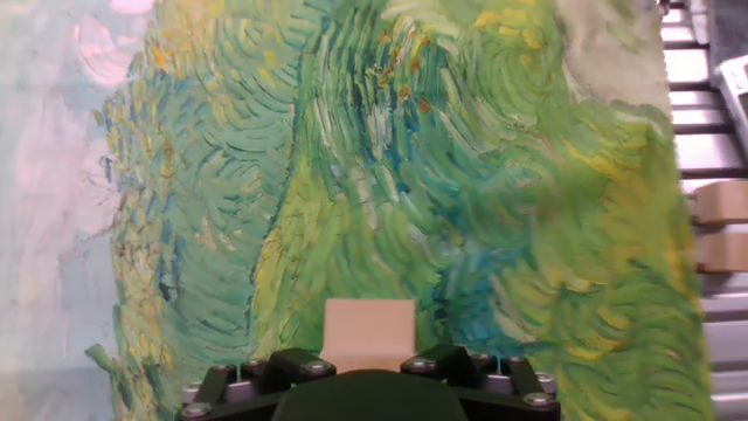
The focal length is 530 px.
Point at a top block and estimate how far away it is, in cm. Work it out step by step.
Position in the image: (368, 333)
Endpoints: (324, 335), (414, 335)
Apparent size = 414 - 324 = 90 px
Actual size ≈ 5.9 cm
Depth = focal length * actual size / apparent size = 530 * 5.9 / 90 = 34.7 cm
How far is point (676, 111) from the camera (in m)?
0.46
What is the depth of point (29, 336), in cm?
38.9
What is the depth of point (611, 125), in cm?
45.1
